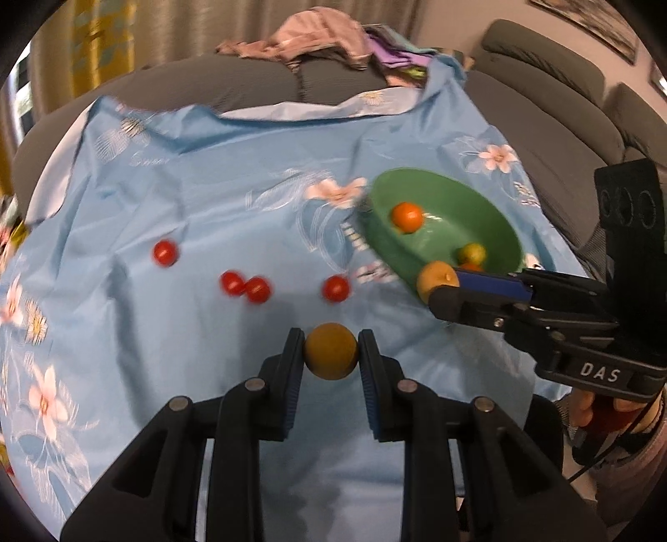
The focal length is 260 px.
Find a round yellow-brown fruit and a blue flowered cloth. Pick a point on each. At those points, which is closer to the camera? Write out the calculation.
Round yellow-brown fruit: pixel (331, 352), depth ≈ 10.3 cm
Blue flowered cloth: pixel (209, 201), depth ≈ 31.3 cm
Comparison: 10.3 < 31.3
Answer: round yellow-brown fruit
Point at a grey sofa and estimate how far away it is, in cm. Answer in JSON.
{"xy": [249, 84], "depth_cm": 43.9}
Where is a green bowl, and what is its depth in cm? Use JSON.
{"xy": [384, 195], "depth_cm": 32.3}
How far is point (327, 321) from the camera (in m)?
0.250
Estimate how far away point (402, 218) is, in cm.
33.1
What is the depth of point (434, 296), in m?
0.123
